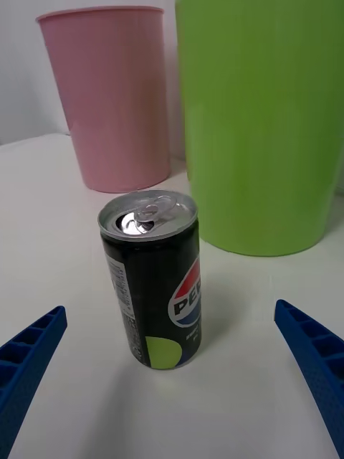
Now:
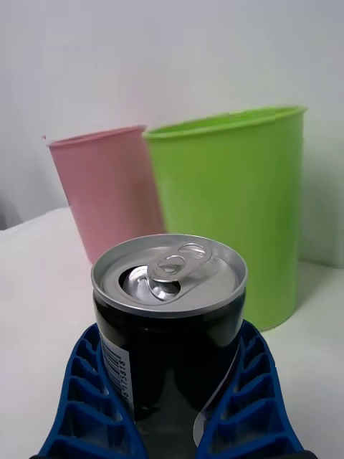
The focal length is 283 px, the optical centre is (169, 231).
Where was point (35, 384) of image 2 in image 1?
[15, 293]
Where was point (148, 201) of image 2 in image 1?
[157, 108]
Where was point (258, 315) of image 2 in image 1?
[285, 232]
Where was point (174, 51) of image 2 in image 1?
out of view
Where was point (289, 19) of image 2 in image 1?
out of view
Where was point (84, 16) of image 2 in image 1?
out of view
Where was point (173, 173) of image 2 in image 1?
[212, 22]
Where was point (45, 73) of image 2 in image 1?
out of view
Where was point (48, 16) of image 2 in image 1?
out of view
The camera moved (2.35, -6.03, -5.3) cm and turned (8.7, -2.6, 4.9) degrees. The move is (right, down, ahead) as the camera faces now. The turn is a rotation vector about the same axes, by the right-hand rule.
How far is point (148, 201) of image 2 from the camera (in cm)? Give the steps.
Same point in image 1: (157, 108)
Lens distortion: small
Without the rotation = (157, 108) rotated by (-8.7, 2.6, -4.9) degrees = (162, 157)
Parallax in y = 157 - 201 = -44 px
Pixels from centre = 157 - 231 = -74 px
Depth = (focal length * move down - pixels from centre * move ahead) / parallax = (283 * (-6.03) - (-74) * (-5.3)) / (-44) = (-1706.49 - 392.2) / (-44) = -2098.69 / (-44) = 47.7 cm
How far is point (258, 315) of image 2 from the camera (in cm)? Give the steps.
Same point in image 1: (285, 232)
Lens distortion: small
Without the rotation = (285, 232) rotated by (-8.7, 2.6, -4.9) degrees = (303, 265)
Parallax in y = 265 - 315 = -50 px
Pixels from centre = 265 - 231 = 34 px
Depth = (focal length * move down - pixels from centre * move ahead) / parallax = (283 * (-6.03) - 34 * (-5.3)) / (-50) = (-1706.49 - (-180.2)) / (-50) = -1526.29 / (-50) = 30.5 cm
